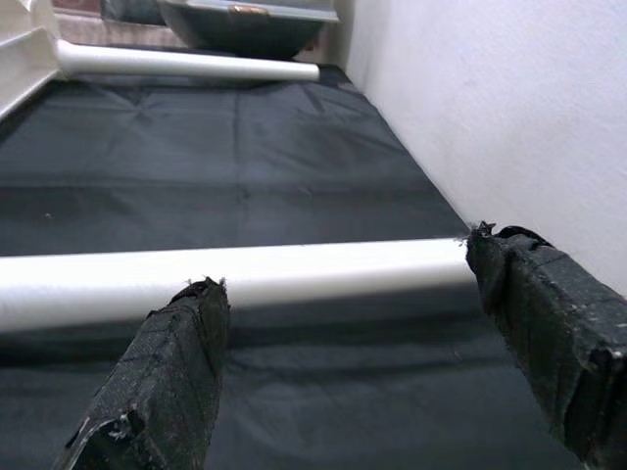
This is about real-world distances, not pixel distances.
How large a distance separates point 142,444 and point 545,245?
0.274ft

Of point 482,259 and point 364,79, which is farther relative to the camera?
point 364,79

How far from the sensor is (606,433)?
0.204 ft

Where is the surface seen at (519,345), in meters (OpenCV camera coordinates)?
(0.042, 0.023, 0.080)

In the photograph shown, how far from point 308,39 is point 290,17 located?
72 millimetres

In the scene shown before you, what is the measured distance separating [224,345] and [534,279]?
0.226 feet

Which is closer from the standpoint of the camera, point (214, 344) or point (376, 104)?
point (214, 344)

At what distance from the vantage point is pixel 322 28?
0.961m

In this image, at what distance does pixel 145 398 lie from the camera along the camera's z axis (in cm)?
6.3

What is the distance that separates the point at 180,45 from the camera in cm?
90.4

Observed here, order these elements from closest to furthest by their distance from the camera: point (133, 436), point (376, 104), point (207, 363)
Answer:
point (133, 436), point (207, 363), point (376, 104)

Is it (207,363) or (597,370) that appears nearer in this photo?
(597,370)

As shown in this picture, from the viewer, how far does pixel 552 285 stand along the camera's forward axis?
7.3 cm

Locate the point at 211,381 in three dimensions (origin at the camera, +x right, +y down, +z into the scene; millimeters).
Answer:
(-22, 32, 84)

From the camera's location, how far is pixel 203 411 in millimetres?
80

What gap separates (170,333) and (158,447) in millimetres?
20

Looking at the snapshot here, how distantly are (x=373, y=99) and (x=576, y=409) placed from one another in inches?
31.22

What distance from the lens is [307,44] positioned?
3.198 ft

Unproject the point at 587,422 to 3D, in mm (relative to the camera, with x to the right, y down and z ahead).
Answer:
(44, 31, 63)

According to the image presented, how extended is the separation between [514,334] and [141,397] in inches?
2.84

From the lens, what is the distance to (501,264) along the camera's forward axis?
3.32 inches

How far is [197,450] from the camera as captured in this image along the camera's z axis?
0.075 m

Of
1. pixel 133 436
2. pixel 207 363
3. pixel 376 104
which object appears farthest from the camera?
pixel 376 104
